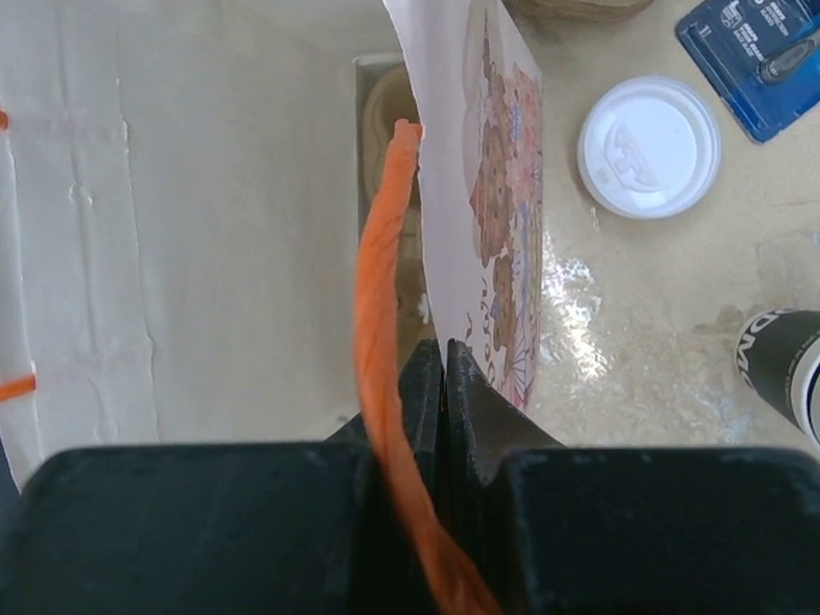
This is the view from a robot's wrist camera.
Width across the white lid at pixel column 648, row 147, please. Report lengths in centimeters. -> Approximately 9.4 cm.
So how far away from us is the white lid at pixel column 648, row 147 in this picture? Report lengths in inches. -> Approximately 14.6 in.
